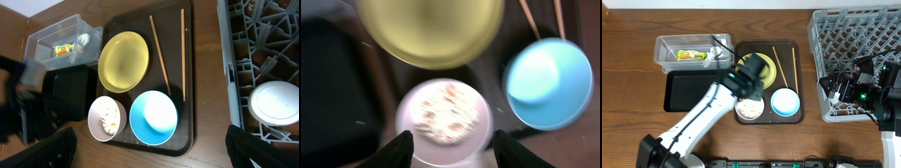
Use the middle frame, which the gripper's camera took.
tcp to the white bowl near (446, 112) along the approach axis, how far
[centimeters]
11.6 cm
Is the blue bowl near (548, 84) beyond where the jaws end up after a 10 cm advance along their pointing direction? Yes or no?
yes
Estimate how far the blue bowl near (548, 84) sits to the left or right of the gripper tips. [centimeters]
right by 15.6 cm
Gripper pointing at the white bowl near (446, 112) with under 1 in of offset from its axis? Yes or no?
no
